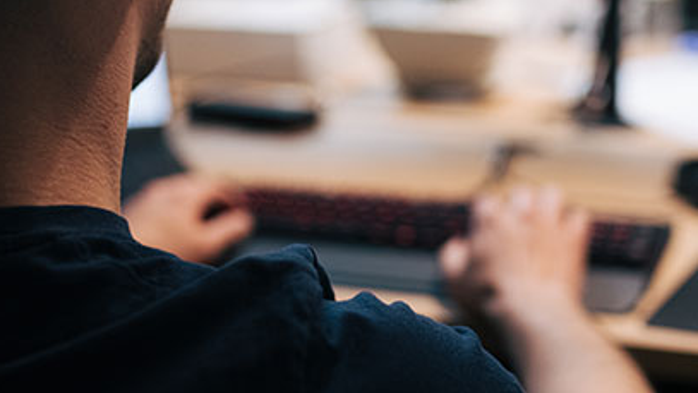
(1) Of the two, the keyboard and the monitor stand, which is closest to the camera? Answer in JSON.
Solution: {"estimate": "keyboard"}
(2) What is the distance between the keyboard at (x=422, y=232) and the monitor stand at (x=606, y=57), measured point to point? In feet, please. Answer in JSON.
Solution: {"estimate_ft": 1.5}
